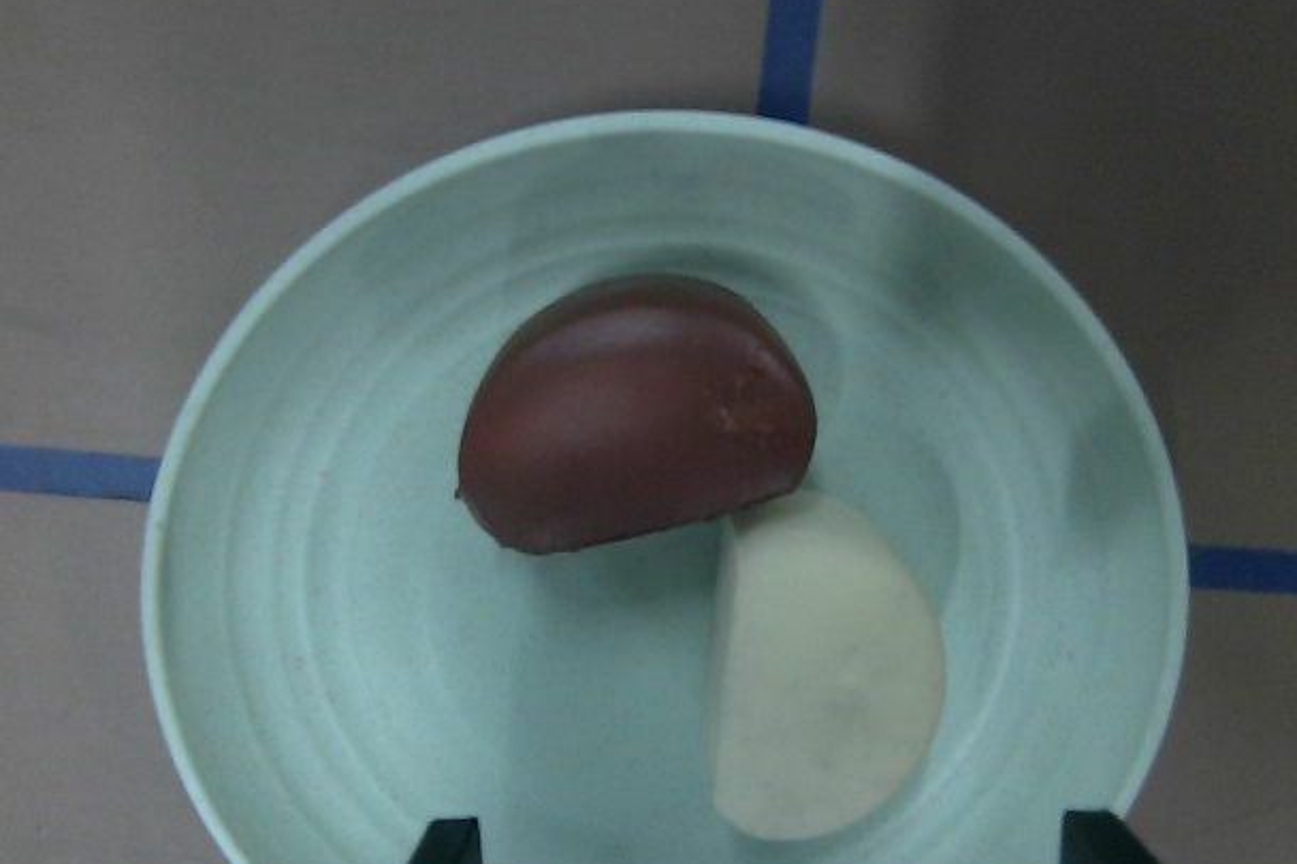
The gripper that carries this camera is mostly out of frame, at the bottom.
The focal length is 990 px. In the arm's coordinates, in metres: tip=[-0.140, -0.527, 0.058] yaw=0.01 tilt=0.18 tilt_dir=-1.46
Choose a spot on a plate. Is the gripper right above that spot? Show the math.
Plate: pixel (367, 670)
Going straight down, the gripper lands at: (754, 770)
Error right in the image: about -0.080 m
Error up in the image: about 0.004 m
Image right, in the arm's axes = (cos(yaw), sin(yaw)) = (cos(0.01), sin(0.01)) = (1.000, 0.010)
Image up, in the arm's axes = (-sin(yaw), cos(yaw)) = (-0.010, 1.000)
Move = error right * image right + error up * image up = -0.080 * (1.000, 0.010) + 0.004 * (-0.010, 1.000) = (-0.080, 0.003) m
Goal = tip + move = (-0.140, -0.527) + (-0.080, 0.003) = (-0.220, -0.524) m
Distance to move = sqrt((-0.080)^2 + 0.003^2) = 0.080 m
Lined up (within 0.02 m)? 0.080 >= 0.02, so no
